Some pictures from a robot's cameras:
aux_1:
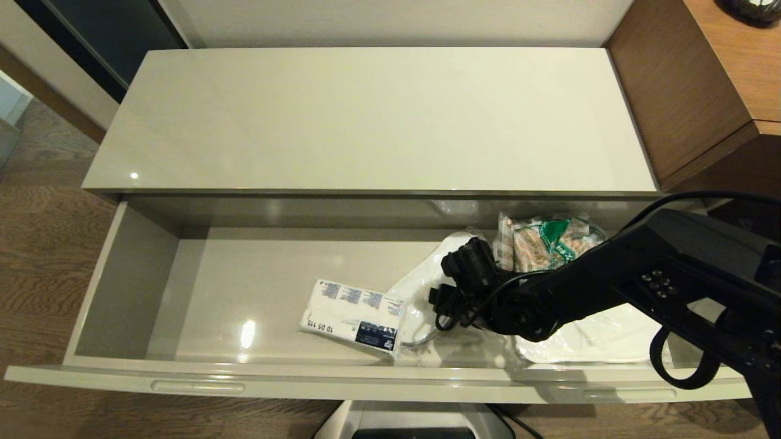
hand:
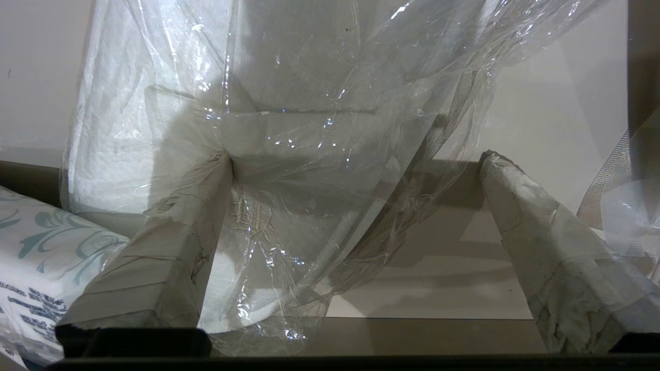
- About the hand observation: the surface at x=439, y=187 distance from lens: 12.7cm
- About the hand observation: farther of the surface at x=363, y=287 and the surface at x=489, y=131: the surface at x=363, y=287
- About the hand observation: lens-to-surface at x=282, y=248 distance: 13.8cm
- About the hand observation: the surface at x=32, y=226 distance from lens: 13.0cm
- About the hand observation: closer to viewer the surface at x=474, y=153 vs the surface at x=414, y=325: the surface at x=474, y=153
